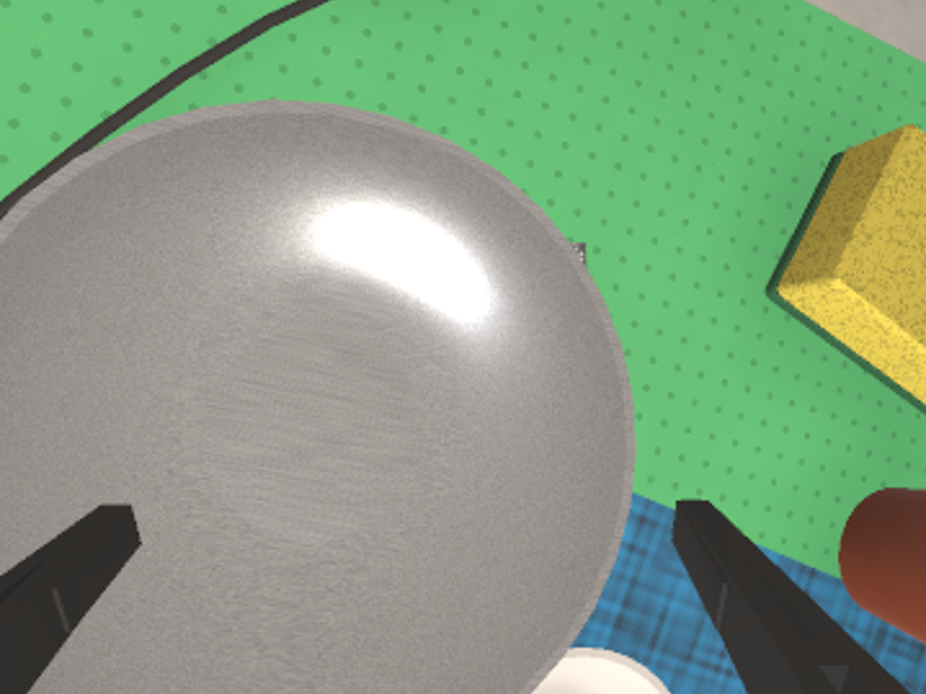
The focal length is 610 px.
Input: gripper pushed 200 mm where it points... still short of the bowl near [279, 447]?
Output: no
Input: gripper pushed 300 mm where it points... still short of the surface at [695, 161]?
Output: no
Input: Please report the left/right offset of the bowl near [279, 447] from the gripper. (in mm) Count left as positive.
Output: 50
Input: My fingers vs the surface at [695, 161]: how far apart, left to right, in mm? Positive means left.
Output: -98
